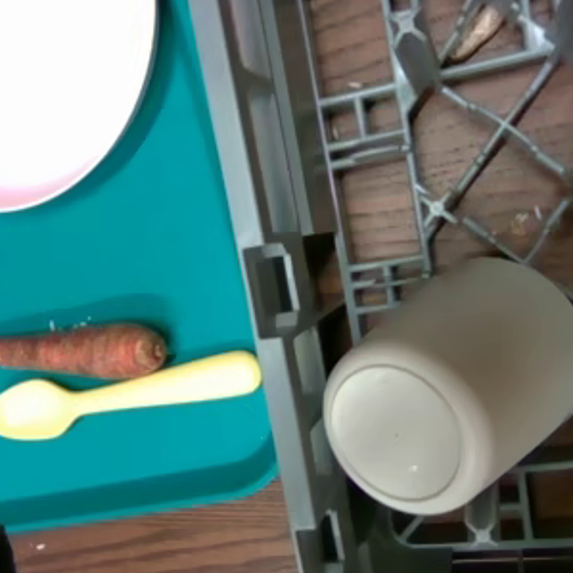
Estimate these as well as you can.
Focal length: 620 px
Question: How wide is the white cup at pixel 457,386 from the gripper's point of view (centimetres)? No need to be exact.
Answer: approx. 6 centimetres

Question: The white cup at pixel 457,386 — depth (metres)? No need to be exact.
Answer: approx. 0.17 metres

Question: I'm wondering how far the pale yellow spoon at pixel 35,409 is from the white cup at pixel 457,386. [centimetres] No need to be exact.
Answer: approx. 25 centimetres

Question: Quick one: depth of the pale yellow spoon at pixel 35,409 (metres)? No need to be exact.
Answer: approx. 0.33 metres

